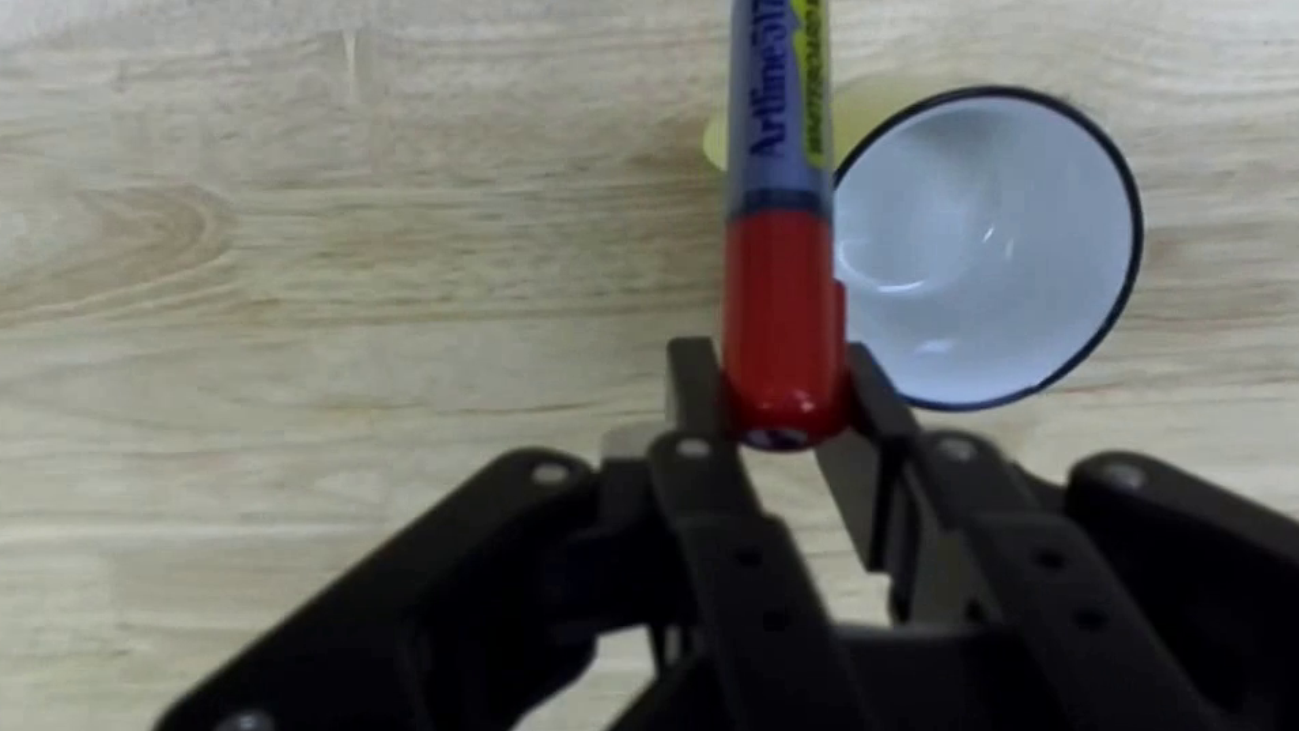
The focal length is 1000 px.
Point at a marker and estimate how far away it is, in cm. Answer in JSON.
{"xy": [780, 290], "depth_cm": 15.5}
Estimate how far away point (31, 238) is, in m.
0.379
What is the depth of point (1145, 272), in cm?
37.8
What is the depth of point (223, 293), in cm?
38.5
